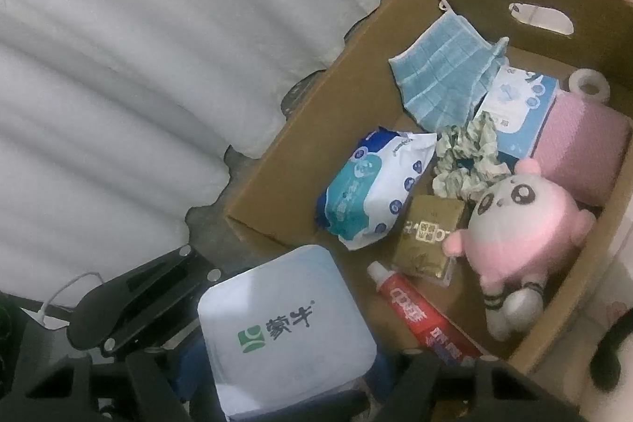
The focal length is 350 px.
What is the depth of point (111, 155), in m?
1.052
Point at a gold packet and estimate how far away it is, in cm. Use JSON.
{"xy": [431, 232], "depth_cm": 30.9}
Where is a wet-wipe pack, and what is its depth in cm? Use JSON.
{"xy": [375, 186], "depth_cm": 34.3}
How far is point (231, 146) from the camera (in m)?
1.232
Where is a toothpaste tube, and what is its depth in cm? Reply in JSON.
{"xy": [422, 321], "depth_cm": 27.9}
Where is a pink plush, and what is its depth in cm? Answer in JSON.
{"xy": [520, 227], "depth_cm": 20.7}
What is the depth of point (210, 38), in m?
0.919
